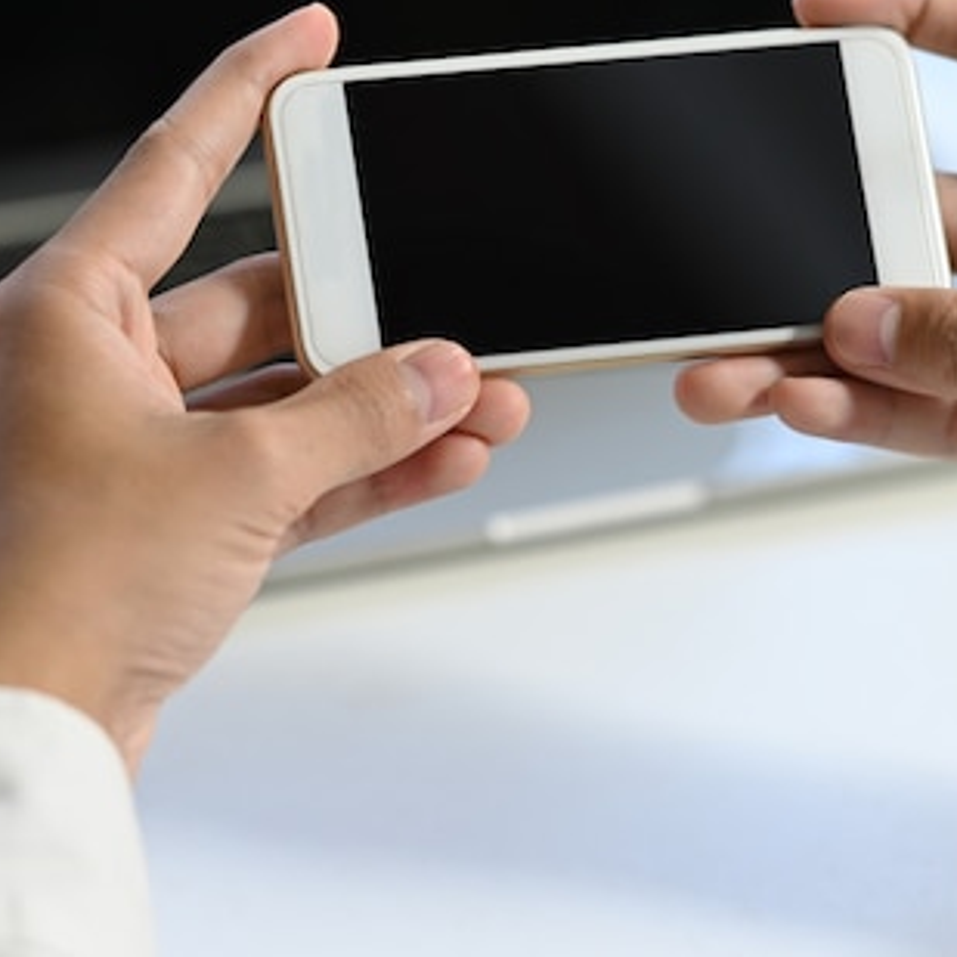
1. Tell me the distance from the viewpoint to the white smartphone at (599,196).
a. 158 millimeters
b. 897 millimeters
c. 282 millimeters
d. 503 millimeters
b.
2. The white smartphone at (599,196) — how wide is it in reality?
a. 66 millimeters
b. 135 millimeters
a.
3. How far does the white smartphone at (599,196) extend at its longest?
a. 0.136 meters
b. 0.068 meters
a.
